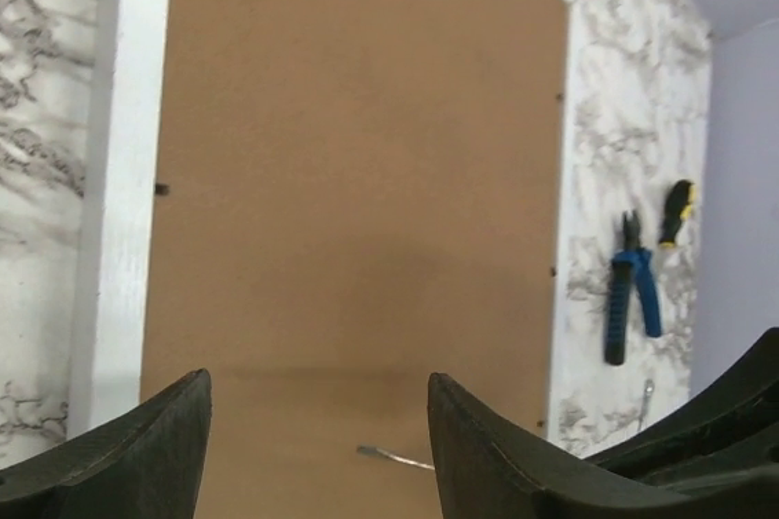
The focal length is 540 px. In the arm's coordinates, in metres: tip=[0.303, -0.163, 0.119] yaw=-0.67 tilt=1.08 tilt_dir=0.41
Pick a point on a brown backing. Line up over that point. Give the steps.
Brown backing: at (355, 220)
Spot straight below the gripper: (181, 366)
Error right in the picture ≈ 0.092 m
Error up in the picture ≈ 0.069 m
Picture right, in the arm's axes = (cos(yaw), sin(yaw)) = (cos(-0.67), sin(-0.67)) = (0.784, -0.621)
Picture up, in the arm's axes = (-sin(yaw), cos(yaw)) = (0.621, 0.784)
Move = error right × picture right + error up × picture up = 0.092 × (0.784, -0.621) + 0.069 × (0.621, 0.784) = (0.115, -0.003) m
Goal = tip + move = (0.303, -0.163) + (0.115, -0.003) = (0.418, -0.166) m
Distance to move = √(0.115² + (-0.003)²) = 0.115 m
Lined up before moving (within 0.02 m)? 0.115 ≥ 0.02, so no
